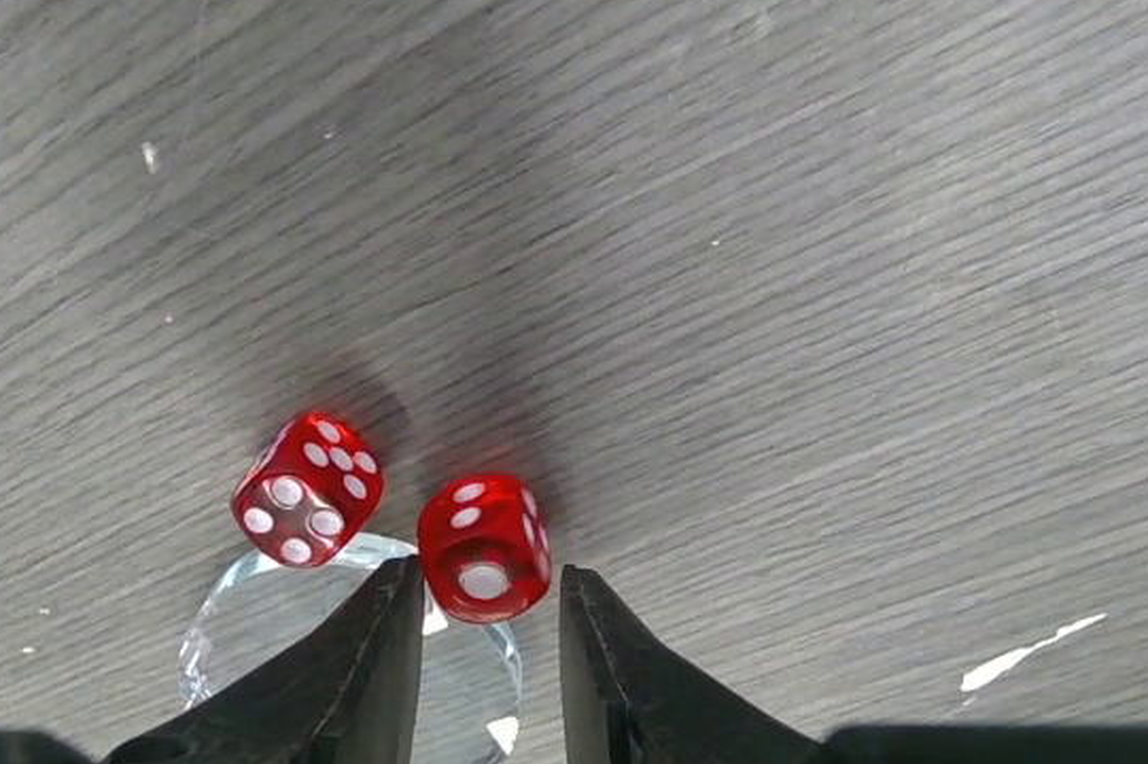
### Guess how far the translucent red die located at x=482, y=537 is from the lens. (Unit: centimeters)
~14.2 cm.

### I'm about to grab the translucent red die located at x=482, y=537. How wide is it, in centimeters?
~2.0 cm.

